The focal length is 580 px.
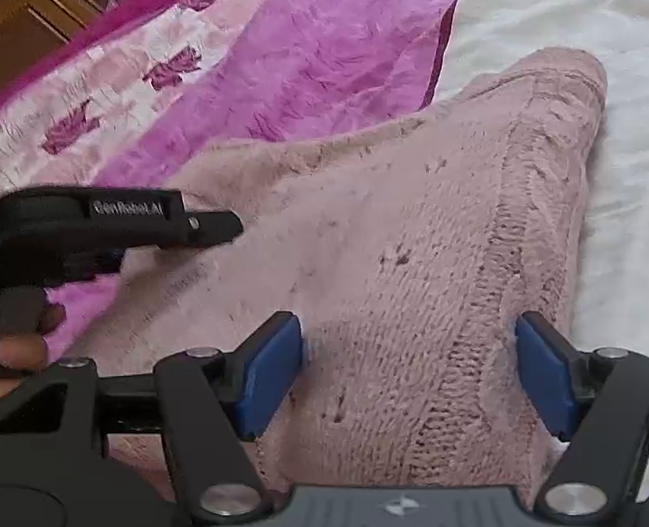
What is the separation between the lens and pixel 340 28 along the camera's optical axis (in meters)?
0.569

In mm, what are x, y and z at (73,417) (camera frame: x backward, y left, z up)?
(-77, 36, -23)

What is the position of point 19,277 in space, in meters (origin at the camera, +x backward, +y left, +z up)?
(-0.225, 0.130, -0.010)

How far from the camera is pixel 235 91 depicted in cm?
54.6

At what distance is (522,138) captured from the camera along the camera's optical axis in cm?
18.5

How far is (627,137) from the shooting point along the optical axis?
9.66 inches

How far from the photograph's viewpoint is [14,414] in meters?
0.079

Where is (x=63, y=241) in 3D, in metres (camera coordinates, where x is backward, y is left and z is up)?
(-0.212, 0.102, 0.006)

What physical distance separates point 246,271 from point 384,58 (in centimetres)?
30.8

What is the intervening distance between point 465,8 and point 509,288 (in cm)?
35.5

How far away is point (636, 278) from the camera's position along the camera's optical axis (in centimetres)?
18.7

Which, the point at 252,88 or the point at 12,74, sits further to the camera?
the point at 12,74

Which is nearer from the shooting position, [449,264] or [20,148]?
[449,264]

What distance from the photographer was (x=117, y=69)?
2.553 ft

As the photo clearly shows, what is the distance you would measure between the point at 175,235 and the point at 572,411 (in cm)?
19.0

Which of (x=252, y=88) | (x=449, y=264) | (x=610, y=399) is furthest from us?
(x=252, y=88)

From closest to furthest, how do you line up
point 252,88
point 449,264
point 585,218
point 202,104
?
1. point 449,264
2. point 585,218
3. point 252,88
4. point 202,104

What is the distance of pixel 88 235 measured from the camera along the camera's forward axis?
217mm

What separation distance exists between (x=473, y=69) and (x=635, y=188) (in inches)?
7.46

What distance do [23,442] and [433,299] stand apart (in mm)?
103

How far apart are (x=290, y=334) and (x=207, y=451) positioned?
2.19 inches

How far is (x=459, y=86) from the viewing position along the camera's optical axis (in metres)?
0.379
